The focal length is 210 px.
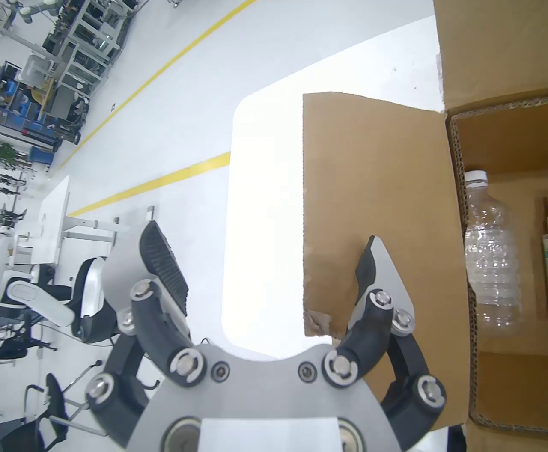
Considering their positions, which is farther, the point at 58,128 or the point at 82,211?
the point at 58,128

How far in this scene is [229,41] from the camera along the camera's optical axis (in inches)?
64.23

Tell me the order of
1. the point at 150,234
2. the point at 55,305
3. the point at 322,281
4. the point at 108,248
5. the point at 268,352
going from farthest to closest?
the point at 108,248
the point at 55,305
the point at 268,352
the point at 322,281
the point at 150,234

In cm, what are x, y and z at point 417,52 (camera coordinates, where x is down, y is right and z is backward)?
(-29.4, 25.2, -31.3)

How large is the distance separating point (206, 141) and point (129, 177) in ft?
3.809

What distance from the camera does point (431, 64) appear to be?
299 millimetres

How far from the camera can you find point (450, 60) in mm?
136

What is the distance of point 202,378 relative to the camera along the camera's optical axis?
0.182 ft

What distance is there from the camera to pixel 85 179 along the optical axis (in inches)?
115.79

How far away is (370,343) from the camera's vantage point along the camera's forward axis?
6.4 centimetres

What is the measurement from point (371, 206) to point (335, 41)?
148.2 centimetres

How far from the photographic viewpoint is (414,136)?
0.486 ft

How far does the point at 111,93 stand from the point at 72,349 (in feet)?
11.882

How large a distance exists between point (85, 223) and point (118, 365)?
1791 millimetres

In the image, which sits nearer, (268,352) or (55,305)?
(268,352)

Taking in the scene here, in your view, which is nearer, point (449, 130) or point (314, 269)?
point (314, 269)

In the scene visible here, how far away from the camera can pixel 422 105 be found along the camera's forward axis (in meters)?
0.301

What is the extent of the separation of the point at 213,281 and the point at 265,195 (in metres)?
0.985

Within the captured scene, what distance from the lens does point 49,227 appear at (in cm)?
132.0

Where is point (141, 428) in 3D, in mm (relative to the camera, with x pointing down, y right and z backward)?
(49, -31, -46)

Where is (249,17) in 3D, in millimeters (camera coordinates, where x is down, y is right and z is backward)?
(-1711, -141, -1555)

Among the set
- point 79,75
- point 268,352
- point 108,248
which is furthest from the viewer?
point 79,75

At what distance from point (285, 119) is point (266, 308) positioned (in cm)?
39.6
